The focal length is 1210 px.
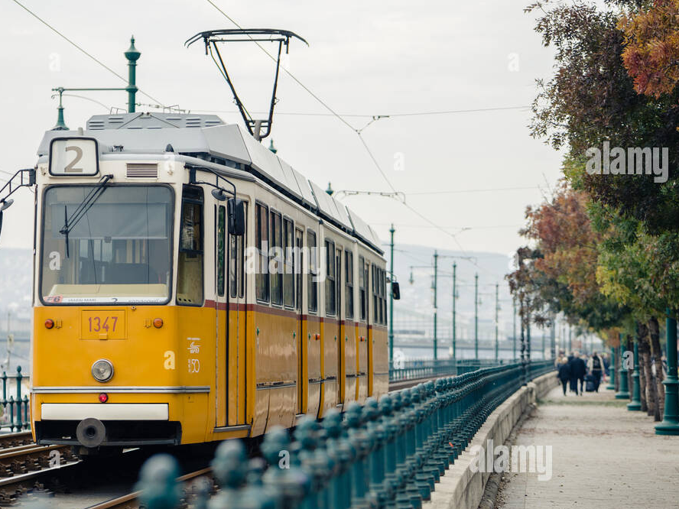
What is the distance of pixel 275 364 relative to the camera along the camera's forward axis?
49.6 ft

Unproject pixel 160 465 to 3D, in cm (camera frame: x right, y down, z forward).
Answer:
(-43, 51, 291)

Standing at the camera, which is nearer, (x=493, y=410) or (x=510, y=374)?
(x=493, y=410)

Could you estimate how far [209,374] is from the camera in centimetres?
1305

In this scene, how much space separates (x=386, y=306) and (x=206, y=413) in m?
14.6

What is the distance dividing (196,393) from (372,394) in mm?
11680

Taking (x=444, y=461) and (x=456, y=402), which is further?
(x=456, y=402)

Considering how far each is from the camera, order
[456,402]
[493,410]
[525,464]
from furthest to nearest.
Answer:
[493,410]
[525,464]
[456,402]

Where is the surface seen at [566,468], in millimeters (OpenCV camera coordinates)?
(3571, 3370, 19213)

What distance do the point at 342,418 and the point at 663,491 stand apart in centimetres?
1022

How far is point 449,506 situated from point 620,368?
51.1 meters

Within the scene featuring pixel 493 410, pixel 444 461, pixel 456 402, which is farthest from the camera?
pixel 493 410

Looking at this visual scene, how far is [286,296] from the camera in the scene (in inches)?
617

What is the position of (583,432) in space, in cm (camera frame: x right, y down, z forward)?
(580, 424, 2900)

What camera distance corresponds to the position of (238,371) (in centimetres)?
1374

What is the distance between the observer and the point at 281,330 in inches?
606

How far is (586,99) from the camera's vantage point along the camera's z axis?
15.7 metres

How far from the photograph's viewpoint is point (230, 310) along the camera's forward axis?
13578 mm

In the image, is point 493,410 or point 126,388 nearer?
point 126,388

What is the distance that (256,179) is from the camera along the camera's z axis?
14.3 metres

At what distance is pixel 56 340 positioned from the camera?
1264cm

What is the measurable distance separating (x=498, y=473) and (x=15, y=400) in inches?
381

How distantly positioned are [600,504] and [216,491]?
454cm
